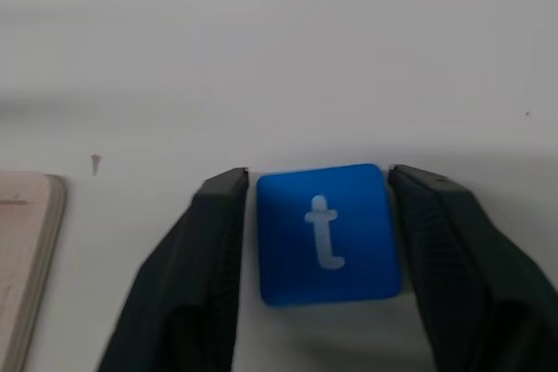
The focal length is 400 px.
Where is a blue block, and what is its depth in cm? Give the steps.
Location: (326, 237)
Edge pixels: (258, 240), (392, 230)
Apparent size = √((392 − 258)² + (240 − 230)²) = 134 px
Actual size ≈ 3.3 cm
Distance from the camera = focal length × actual size ÷ apparent size = 400 × 3.3 ÷ 134 = 9.9 cm
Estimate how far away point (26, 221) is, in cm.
12.2
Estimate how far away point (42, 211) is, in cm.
12.1
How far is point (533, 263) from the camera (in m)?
0.07
